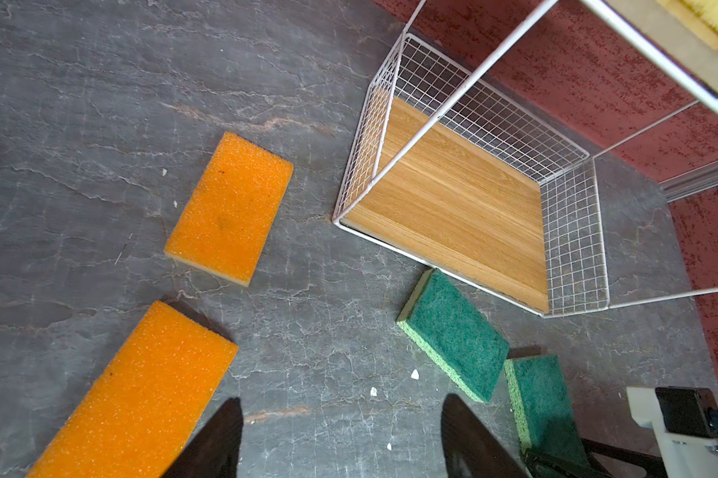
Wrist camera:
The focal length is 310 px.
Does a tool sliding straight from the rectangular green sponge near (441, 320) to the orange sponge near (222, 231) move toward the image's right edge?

no

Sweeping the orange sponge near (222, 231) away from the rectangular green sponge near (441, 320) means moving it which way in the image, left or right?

left

